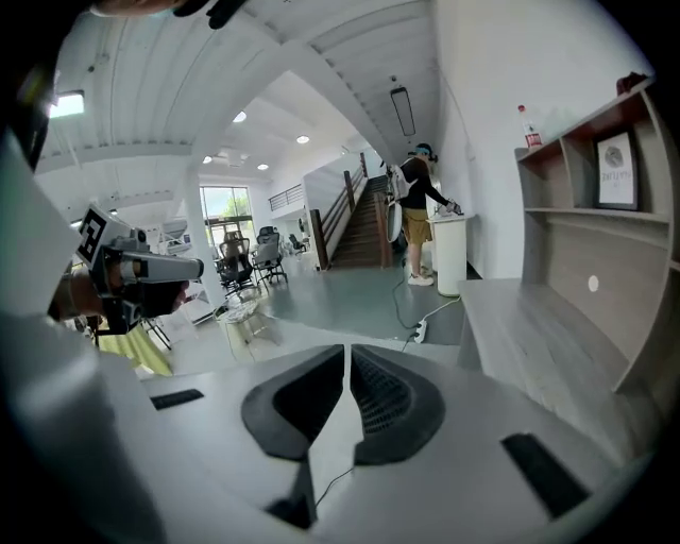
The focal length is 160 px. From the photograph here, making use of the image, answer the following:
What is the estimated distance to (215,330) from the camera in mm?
2041

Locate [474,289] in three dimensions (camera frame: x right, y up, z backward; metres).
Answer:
(0.587, -0.094, -0.611)

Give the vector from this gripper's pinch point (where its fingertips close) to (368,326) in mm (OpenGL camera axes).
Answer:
(200, -418, -1152)

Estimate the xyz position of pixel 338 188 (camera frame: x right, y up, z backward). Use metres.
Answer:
(-0.168, 2.274, -4.296)

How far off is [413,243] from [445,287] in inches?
25.91

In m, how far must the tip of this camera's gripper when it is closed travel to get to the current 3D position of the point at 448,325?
1.255

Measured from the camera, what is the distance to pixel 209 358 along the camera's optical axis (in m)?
1.434

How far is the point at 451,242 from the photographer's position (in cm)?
129.7

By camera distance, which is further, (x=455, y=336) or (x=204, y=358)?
(x=204, y=358)

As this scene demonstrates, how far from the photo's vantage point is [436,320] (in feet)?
3.707

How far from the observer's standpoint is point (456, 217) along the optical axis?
3.934 ft

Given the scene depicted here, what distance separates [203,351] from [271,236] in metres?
2.271

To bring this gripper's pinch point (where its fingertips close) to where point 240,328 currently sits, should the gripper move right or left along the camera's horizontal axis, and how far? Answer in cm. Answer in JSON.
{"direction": "left", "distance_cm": 121.0}

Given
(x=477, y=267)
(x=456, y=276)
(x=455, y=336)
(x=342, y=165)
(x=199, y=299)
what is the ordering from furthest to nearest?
(x=342, y=165)
(x=199, y=299)
(x=477, y=267)
(x=456, y=276)
(x=455, y=336)

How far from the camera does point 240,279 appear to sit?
2469mm

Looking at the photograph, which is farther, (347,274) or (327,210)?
(327,210)

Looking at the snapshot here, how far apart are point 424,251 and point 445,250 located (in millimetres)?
2355

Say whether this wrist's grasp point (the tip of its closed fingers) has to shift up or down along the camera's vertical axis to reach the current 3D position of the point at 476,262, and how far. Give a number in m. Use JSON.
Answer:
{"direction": "up", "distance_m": 0.121}

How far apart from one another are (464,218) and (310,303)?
1861mm

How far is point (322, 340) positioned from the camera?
1.365 meters

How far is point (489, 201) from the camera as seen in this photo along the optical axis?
1019 mm

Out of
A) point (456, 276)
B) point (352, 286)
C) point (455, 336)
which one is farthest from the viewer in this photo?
point (352, 286)

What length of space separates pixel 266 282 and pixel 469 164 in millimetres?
3986

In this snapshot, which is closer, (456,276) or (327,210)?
(456,276)

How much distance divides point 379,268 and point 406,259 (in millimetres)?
686

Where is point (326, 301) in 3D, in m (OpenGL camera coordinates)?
(-0.211, -0.390, -1.903)

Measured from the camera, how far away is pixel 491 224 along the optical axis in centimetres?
106.4
